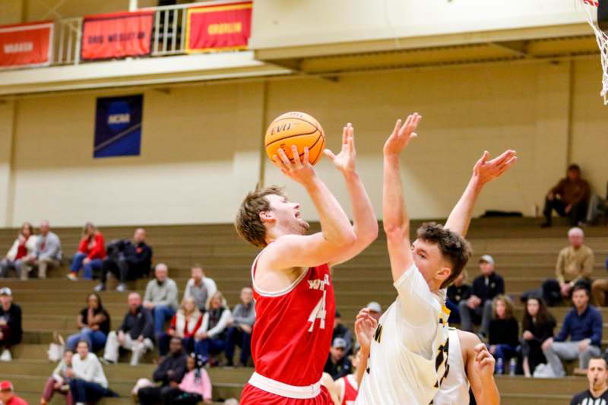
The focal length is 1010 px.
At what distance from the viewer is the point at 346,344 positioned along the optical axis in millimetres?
13836

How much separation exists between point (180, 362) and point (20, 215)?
37.0ft

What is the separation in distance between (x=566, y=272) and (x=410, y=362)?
10566mm

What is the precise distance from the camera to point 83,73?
71.1ft

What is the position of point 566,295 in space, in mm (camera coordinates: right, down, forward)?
(3711, 1321, 14234)

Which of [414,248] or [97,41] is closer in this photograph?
[414,248]

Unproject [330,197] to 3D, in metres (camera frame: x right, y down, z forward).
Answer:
(0.12, -0.02, 4.49)

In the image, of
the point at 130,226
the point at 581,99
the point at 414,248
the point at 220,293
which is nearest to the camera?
the point at 414,248

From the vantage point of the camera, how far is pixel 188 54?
20.7m

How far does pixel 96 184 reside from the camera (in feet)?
77.6

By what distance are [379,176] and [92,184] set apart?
7.35 metres

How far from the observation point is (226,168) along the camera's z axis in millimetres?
22141

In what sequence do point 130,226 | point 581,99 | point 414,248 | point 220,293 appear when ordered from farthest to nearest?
point 130,226 > point 581,99 > point 220,293 > point 414,248

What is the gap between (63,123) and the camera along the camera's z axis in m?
24.3

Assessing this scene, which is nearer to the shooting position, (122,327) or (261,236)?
(261,236)

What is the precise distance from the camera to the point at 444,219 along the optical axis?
19312 mm

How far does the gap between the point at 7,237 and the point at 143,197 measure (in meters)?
3.17

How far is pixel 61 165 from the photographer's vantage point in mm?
24094

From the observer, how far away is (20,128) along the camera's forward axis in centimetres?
2472

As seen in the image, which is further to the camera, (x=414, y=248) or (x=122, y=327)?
(x=122, y=327)

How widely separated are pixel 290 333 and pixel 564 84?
15.0 metres

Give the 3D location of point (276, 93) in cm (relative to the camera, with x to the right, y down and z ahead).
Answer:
(-60, -235, 2177)

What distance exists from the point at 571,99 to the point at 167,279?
26.6 feet
